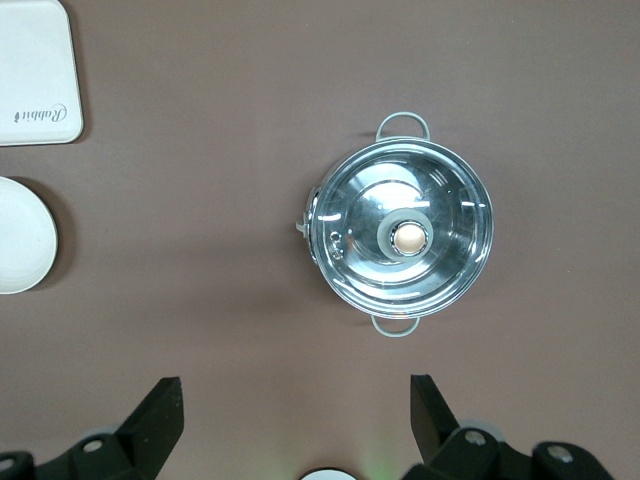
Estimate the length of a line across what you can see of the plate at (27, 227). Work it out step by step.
Physical size ~ 16.8 cm
Opposite edges: (28, 189), (28, 288)
Apparent size = 288 - 189 = 99 px
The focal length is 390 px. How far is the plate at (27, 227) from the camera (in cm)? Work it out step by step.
Depth = focal length * physical size / apparent size = 390 * 16.8 / 99 = 66.2 cm
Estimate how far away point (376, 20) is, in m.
0.59
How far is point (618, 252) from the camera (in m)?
0.64
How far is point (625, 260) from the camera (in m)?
0.64
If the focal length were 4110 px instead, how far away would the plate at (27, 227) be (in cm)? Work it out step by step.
Depth = focal length * physical size / apparent size = 4110 * 16.8 / 99 = 697.5 cm
